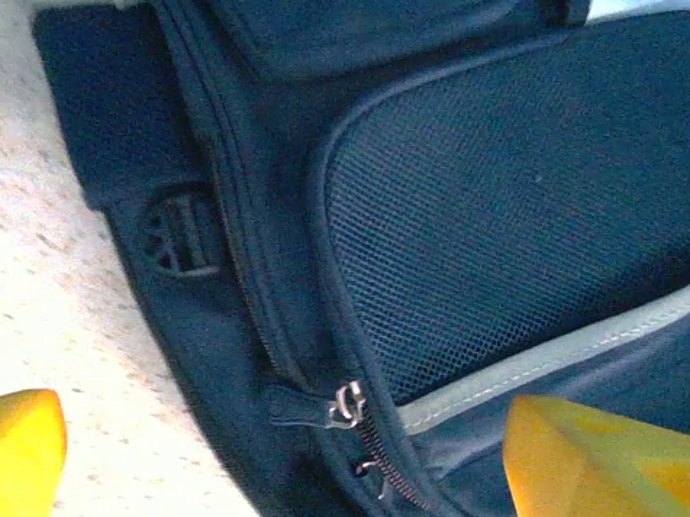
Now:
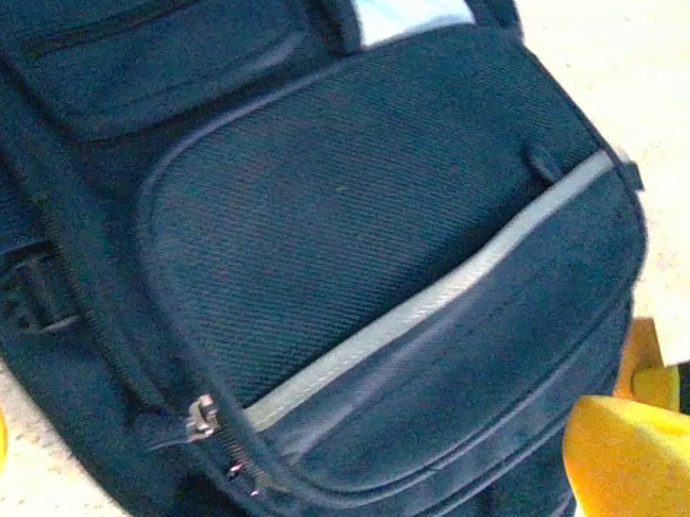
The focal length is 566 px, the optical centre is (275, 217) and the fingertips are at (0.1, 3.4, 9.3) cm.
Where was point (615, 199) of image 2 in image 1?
out of view
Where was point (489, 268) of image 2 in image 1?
out of view
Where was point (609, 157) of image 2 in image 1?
out of view
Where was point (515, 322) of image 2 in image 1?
out of view
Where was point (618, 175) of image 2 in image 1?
out of view
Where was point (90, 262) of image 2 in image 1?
[247, 212]
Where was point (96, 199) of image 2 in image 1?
[265, 144]
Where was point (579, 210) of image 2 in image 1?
out of view
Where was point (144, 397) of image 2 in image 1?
[279, 367]
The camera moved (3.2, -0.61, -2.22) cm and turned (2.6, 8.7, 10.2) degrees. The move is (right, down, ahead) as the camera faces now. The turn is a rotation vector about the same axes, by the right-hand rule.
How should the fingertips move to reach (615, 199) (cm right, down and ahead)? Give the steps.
Match in image 1: out of view, so can't triangulate
Depth ≈ 28.1 cm
Right of the camera ≈ 17.1 cm
Down from the camera ≈ -0.9 cm
Offset = (right, down, depth) - fingertips = (17.1, -0.9, 28.1) - (0.1, 3.4, 9.3) = (17.0, -4.3, 18.8) cm
Between the fingers? no
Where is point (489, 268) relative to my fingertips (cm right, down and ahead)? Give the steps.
Match in image 1: out of view, so can't triangulate
Depth ≈ 23.8 cm
Right of the camera = (x - centre x) × depth / focal length = (489 - 275) × 23.8 / 566 = 9.0 cm
Down from the camera = (y - centre y) × depth / focal length = (268 - 217) × 23.8 / 566 = 2.1 cm
Offset = (right, down, depth) - fingertips = (9.0, 2.1, 23.8) - (0.1, 3.4, 9.3) = (8.9, -1.3, 14.5) cm
Between the fingers? no
